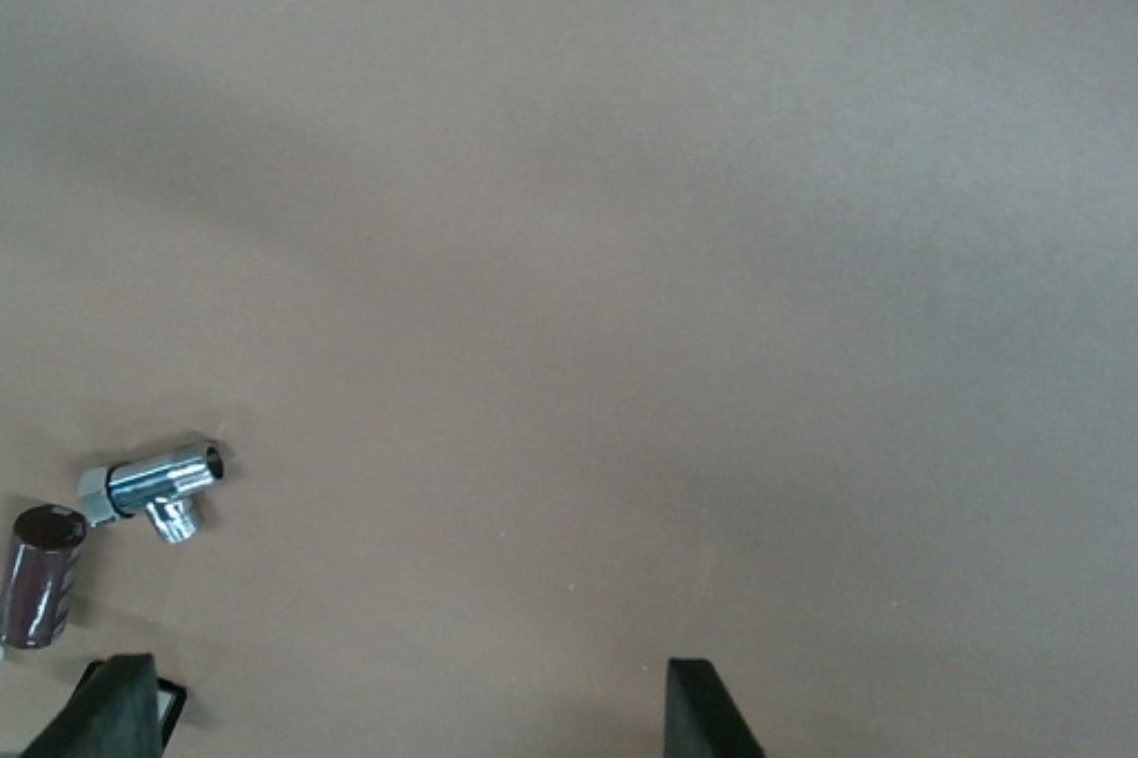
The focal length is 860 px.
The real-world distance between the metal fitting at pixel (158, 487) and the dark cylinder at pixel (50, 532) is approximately 6 centimetres.
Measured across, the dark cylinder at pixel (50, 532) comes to 3 centimetres.
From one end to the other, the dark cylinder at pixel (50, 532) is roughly 7 centimetres.
